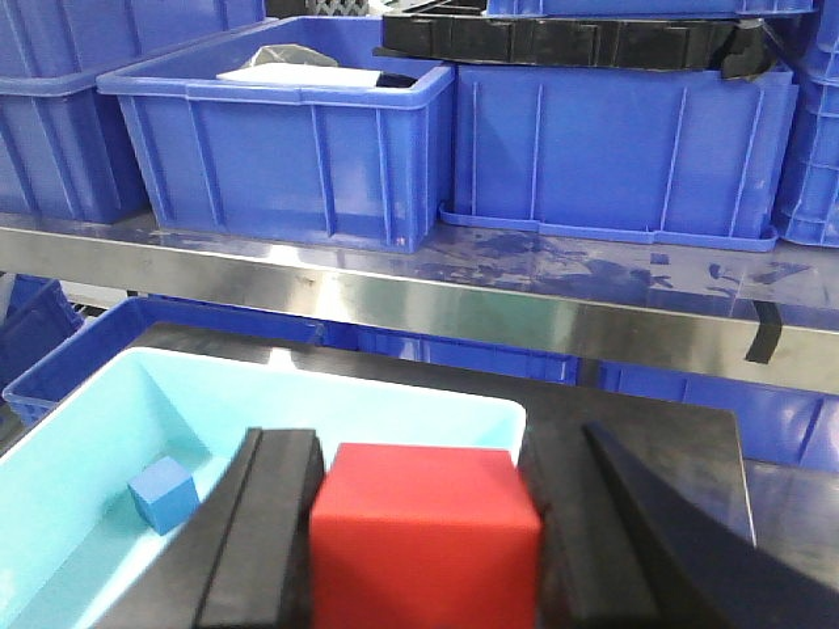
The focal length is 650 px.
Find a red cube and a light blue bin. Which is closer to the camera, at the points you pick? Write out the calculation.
Red cube: pixel (426, 531), depth ≈ 10.3 cm
Light blue bin: pixel (76, 544), depth ≈ 46.5 cm
Depths: 10.3 < 46.5
Closer to the camera: red cube
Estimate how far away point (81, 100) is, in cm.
71.3
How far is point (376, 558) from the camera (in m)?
0.104
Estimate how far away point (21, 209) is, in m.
0.787
